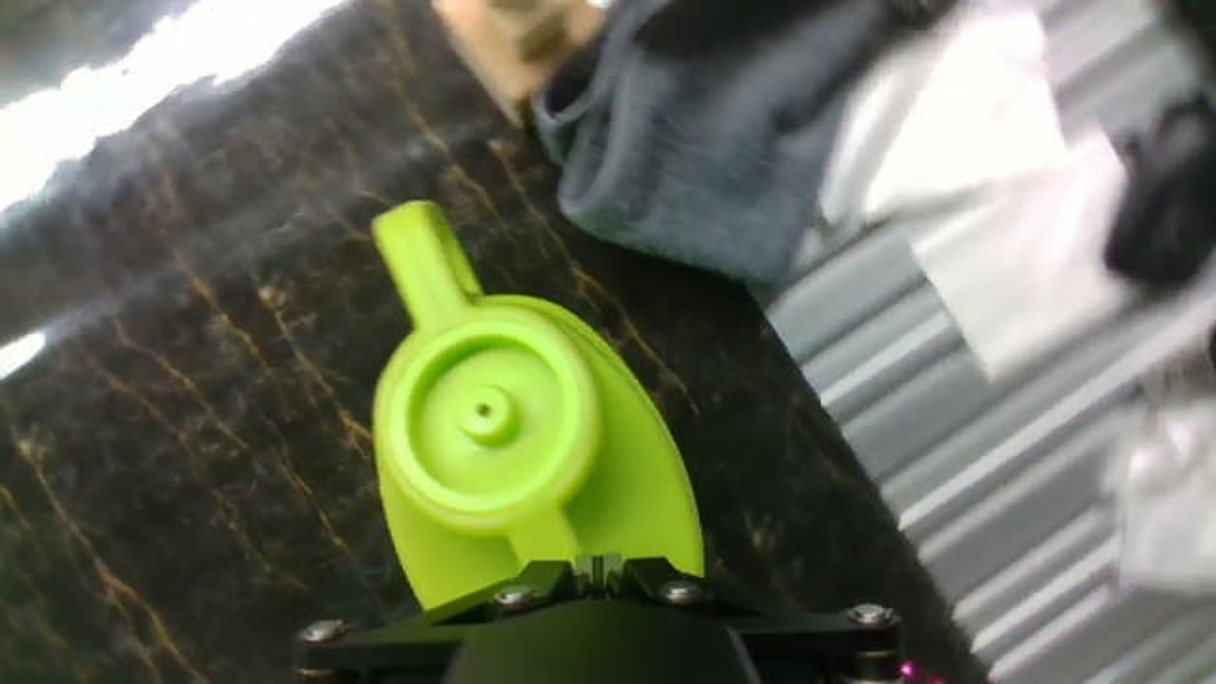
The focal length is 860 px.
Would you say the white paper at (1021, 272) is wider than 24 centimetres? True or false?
false
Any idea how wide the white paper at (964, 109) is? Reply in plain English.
Looks like 8.6 centimetres.
